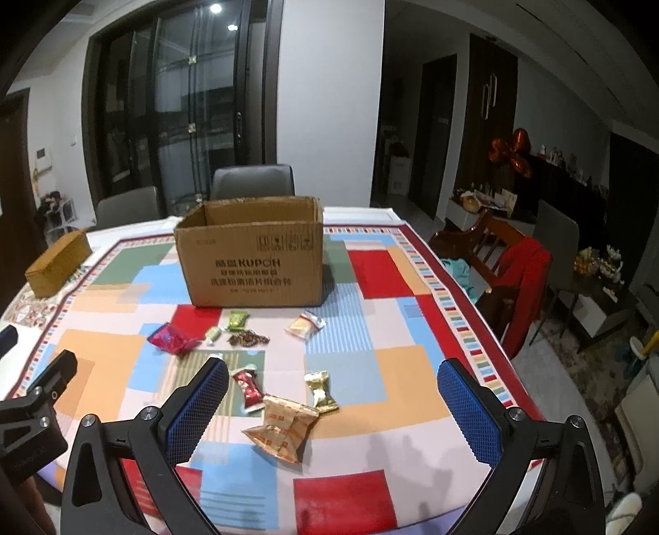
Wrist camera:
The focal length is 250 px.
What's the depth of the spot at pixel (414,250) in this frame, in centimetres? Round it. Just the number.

62

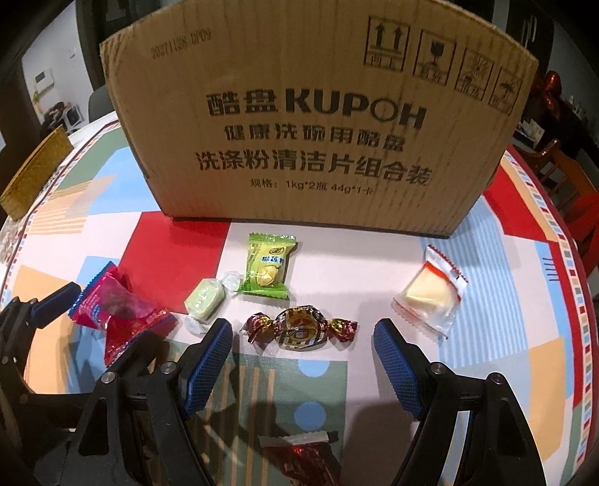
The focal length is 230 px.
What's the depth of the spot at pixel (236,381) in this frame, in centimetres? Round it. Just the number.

11

